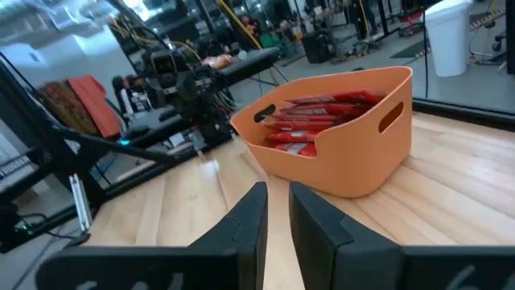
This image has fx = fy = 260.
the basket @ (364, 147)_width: 24.1cm
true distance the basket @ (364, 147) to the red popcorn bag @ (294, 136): 14.8cm
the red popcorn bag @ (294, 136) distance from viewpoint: 42.9cm
